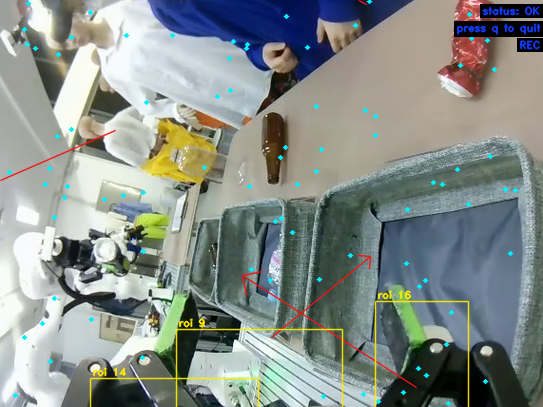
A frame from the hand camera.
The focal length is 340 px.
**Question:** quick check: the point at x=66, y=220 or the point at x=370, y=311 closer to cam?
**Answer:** point at x=370, y=311

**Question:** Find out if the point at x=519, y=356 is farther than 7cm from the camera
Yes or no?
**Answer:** yes

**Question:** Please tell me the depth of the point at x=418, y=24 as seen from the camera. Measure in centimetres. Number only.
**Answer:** 45

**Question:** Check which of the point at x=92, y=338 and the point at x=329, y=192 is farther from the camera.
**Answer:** point at x=92, y=338

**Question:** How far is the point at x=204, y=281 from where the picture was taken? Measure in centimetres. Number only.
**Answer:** 102

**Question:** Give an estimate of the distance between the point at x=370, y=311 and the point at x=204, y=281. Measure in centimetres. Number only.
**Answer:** 69

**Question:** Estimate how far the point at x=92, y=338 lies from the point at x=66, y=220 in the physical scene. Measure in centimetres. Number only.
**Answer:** 191

